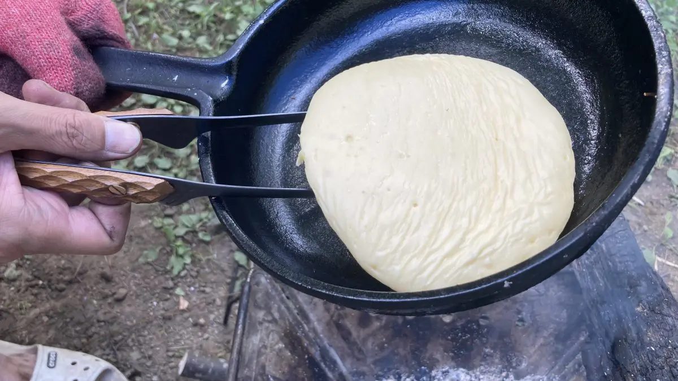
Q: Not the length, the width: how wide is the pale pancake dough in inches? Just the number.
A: 6.4
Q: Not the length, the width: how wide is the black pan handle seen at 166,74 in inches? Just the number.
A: 1.0
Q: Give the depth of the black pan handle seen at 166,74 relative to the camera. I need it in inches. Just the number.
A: 17.2
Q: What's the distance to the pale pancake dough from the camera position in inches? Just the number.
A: 15.9
